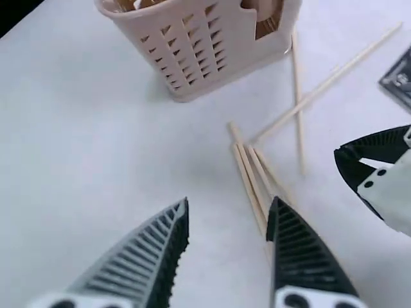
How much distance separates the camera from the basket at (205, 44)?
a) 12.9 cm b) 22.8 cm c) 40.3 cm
b
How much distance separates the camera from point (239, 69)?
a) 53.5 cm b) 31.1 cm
b
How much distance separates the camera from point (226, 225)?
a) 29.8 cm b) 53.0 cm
a
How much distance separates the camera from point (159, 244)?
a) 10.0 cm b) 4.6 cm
a
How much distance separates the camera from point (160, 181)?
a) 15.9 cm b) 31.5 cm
b
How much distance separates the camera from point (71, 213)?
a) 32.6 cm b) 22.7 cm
a
